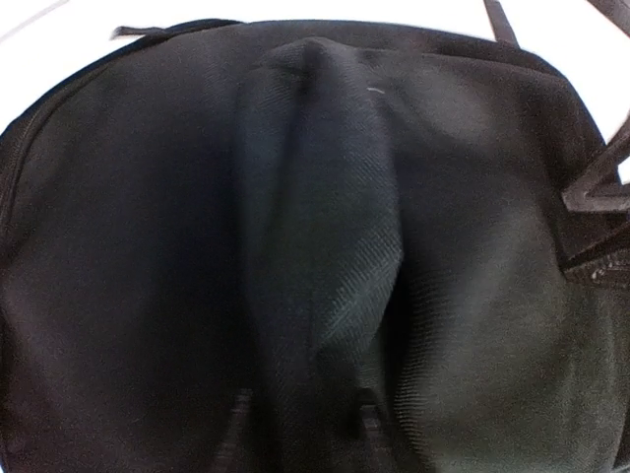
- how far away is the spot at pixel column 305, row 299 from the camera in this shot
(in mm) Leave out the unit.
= 100
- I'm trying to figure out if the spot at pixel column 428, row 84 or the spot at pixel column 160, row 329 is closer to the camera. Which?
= spot at pixel column 160, row 329
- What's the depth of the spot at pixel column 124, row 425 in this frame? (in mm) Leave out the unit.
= 108
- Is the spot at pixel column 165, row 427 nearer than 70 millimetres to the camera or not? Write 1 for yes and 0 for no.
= 0
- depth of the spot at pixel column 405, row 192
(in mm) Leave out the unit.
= 126
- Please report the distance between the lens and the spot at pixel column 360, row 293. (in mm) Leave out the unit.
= 98
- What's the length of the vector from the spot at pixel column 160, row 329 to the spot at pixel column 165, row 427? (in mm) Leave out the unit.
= 40
